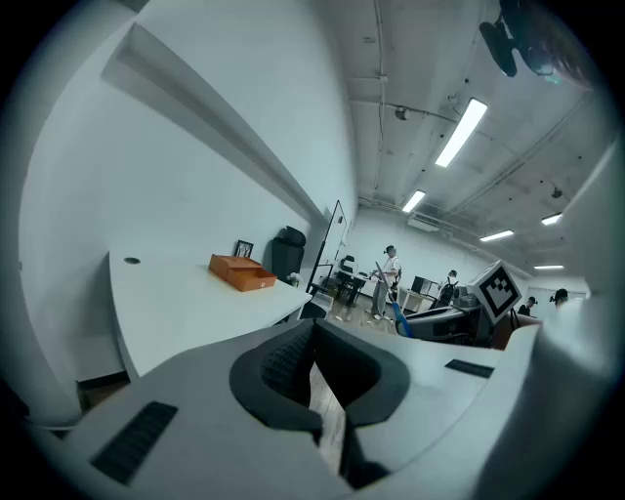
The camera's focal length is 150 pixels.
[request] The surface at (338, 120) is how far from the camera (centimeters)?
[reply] 145.4 centimeters
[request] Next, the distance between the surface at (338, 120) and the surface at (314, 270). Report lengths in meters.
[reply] 1.935 meters
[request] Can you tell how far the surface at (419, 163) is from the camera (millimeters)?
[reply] 2601 millimeters
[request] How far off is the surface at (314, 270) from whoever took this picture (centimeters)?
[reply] 190.8 centimeters
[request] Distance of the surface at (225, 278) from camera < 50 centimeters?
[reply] No
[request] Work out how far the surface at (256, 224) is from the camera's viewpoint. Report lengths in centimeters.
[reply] 111.1 centimeters
